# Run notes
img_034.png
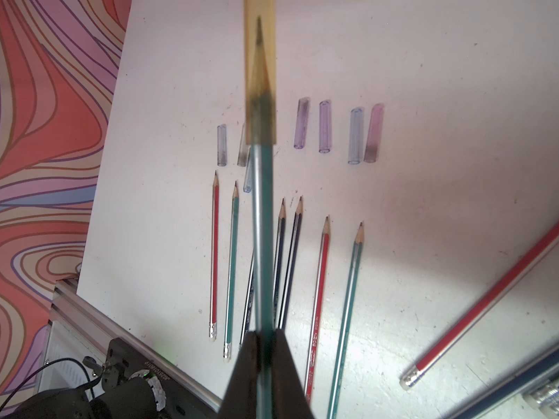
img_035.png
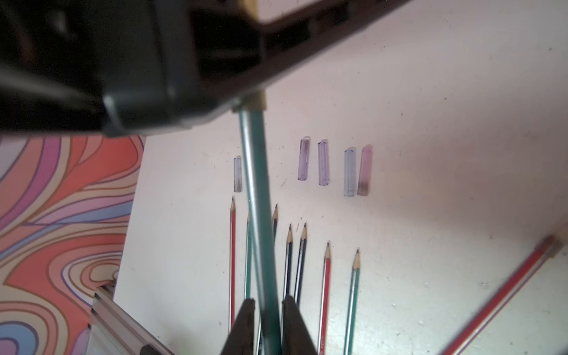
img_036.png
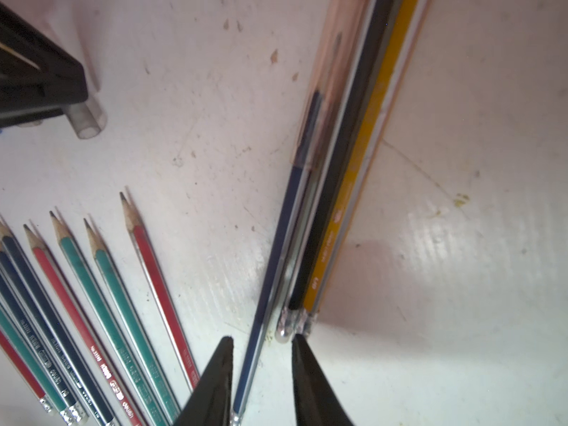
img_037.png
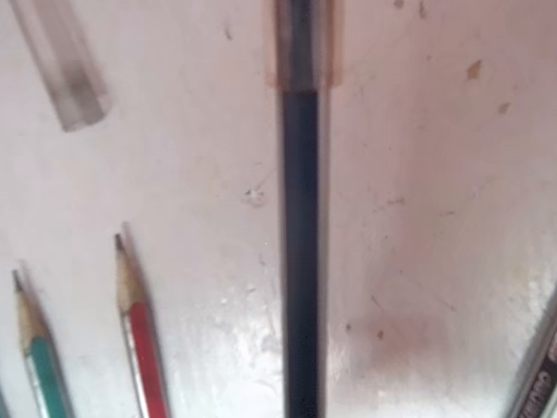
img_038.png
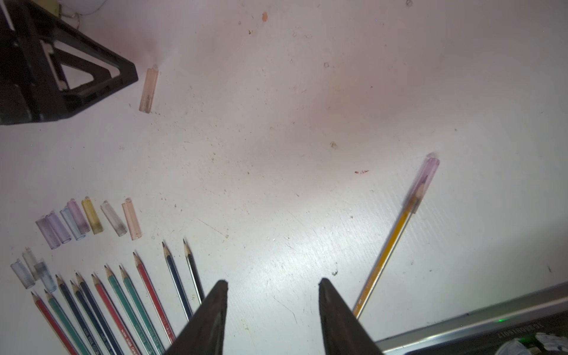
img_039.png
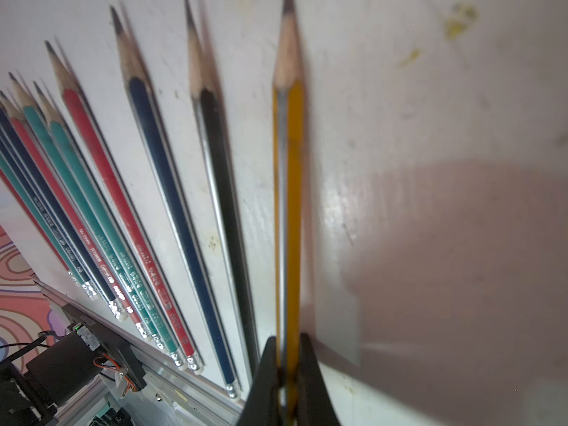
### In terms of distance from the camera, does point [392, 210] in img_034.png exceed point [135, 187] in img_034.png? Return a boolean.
false

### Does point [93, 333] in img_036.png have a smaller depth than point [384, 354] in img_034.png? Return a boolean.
true

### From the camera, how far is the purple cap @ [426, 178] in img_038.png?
18.5 cm

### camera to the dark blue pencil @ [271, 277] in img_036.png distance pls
10.4 cm

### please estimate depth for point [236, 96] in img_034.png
29.7 cm

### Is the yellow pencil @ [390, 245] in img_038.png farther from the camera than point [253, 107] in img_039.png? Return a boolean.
true

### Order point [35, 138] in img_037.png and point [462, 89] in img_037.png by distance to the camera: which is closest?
point [462, 89] in img_037.png

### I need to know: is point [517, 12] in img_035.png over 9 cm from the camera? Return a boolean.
true

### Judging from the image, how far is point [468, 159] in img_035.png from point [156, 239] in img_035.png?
45.4 cm

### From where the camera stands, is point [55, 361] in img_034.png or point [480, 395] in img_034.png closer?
point [480, 395] in img_034.png

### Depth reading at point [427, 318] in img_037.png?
11.9 cm

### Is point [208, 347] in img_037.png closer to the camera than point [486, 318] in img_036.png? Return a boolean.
false

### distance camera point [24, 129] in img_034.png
36.4 cm

